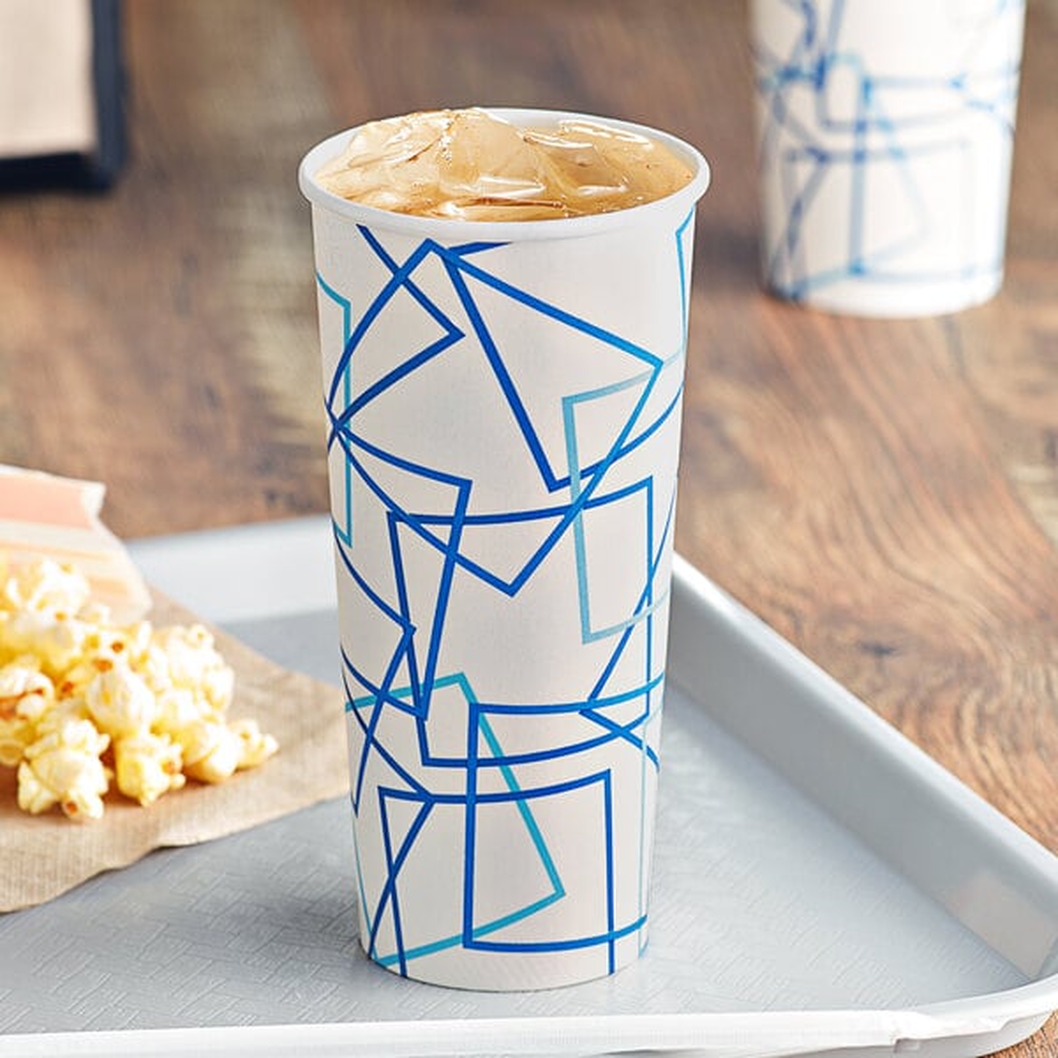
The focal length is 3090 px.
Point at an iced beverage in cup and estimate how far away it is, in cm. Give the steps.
Position in the image: (505, 528)
Edge pixels: (505, 111), (505, 986)
Size in pixels = 986 - 111 = 875 px
True size ≈ 18.7 cm
Distance = focal length · true size / size in pixels = 3090 · 18.7 / 875 = 66.0 cm
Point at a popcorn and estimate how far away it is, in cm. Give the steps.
Position in the image: (66, 771)
Edge pixels: (34, 813), (94, 727)
Size in pixels = √((94 - 34)² + (813 - 727)²) = 105 px
True size ≈ 2.6 cm
Distance = focal length · true size / size in pixels = 3090 · 2.6 / 105 = 76.5 cm
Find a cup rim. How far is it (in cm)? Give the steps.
Position in the image: (506, 226)
Edge pixels: (309, 198), (707, 184)
Size in pixels = √((707 - 309)² + (198 - 184)²) = 398 px
True size ≈ 8.1 cm
Distance = focal length · true size / size in pixels = 3090 · 8.1 / 398 = 62.9 cm
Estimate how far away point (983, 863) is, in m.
0.735
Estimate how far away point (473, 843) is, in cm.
68.6
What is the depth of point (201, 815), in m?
0.765
